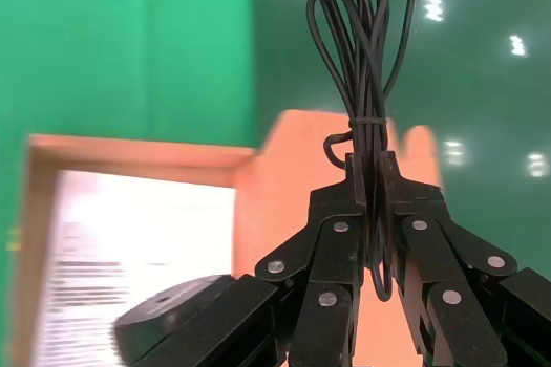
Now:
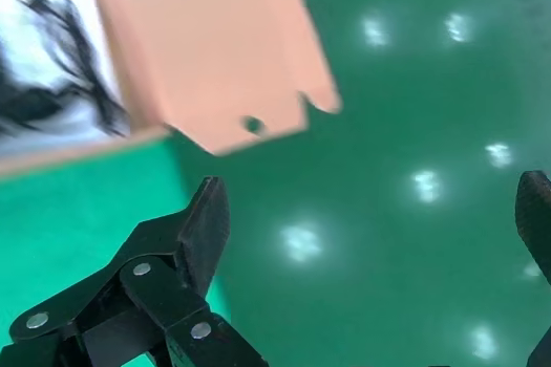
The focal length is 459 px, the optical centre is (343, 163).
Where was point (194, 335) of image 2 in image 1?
on the gripper
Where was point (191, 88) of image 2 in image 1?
hidden
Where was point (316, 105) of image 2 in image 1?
out of view
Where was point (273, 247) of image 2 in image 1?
out of view
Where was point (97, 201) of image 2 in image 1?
out of view
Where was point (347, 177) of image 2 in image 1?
out of view
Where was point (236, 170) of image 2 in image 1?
out of view
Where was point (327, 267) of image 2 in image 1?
out of view
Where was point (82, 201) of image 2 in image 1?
out of view
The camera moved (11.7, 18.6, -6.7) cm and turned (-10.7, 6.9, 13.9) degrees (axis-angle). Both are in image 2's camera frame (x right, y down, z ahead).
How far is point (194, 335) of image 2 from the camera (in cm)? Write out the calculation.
Same point in image 1: it moves with the camera, so can't triangulate
Estimated depth ≈ 8.0 cm
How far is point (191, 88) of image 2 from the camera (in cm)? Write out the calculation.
Same point in image 1: hidden, so can't triangulate
Estimated depth ≈ 48.8 cm
